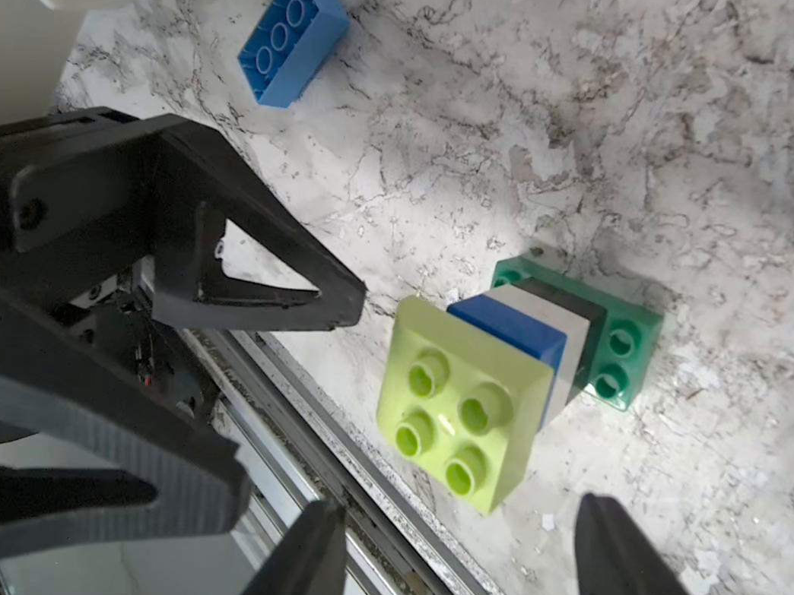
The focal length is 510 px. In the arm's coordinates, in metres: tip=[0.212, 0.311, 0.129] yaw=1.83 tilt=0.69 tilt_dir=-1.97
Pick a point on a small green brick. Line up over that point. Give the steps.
Small green brick: at (466, 389)
Where the gripper would land: (524, 463)
Offset right in the image ≈ -0.011 m
Offset up in the image ≈ 0.017 m
Image right, in the arm's axes = (cos(yaw), sin(yaw)) = (cos(1.83), sin(1.83)) = (-0.256, 0.967)
Image up, in the arm's axes = (-sin(yaw), cos(yaw)) = (-0.967, -0.256)
Move = offset right * image right + offset up * image up = -0.011 * (-0.256, 0.967) + 0.017 * (-0.967, -0.256) = (-0.014, -0.015) m
Goal = tip + move = (0.212, 0.311) + (-0.014, -0.015) = (0.198, 0.296) m
Distance to move = sqrt((-0.014)^2 + (-0.015)^2) = 0.021 m
Lined up before moving (within 0.02 m)? 0.021 >= 0.02, so no
